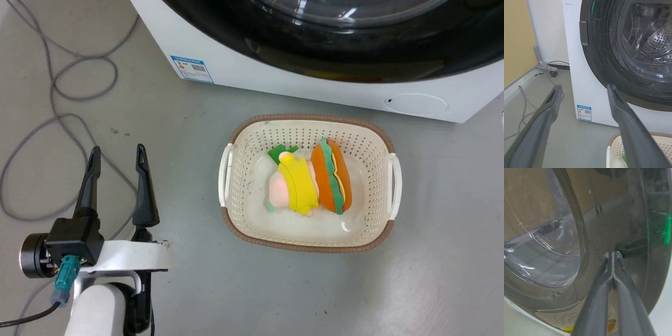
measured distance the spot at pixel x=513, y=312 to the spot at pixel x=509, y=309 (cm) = 3.2
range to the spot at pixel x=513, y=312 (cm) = 64.5
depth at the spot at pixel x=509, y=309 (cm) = 66.3
